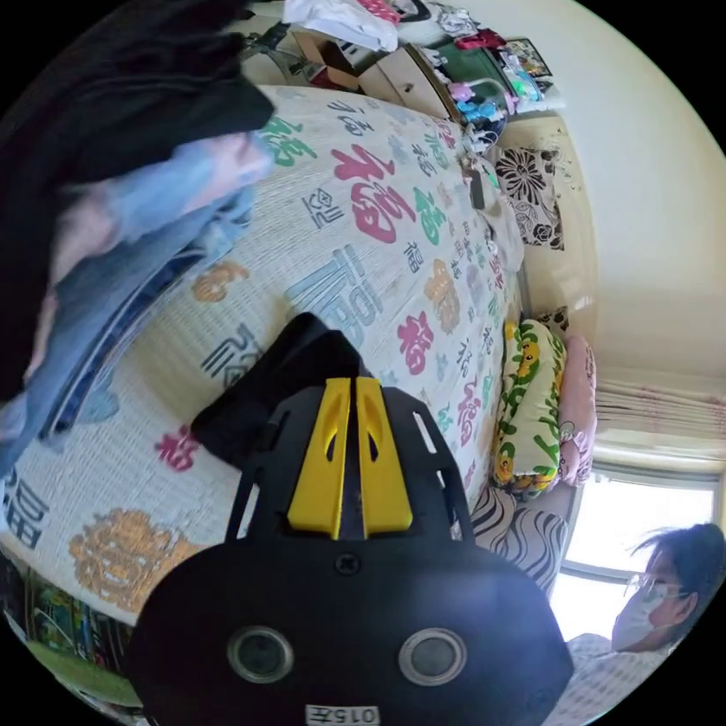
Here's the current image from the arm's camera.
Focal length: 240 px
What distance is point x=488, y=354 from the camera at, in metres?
about 0.962 metres
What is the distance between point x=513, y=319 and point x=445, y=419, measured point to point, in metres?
about 1.094 metres
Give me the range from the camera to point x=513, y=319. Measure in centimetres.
about 136.6 centimetres
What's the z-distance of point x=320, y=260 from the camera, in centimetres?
about 35.1 centimetres
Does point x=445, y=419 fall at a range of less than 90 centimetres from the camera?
yes
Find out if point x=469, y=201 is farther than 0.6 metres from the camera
yes
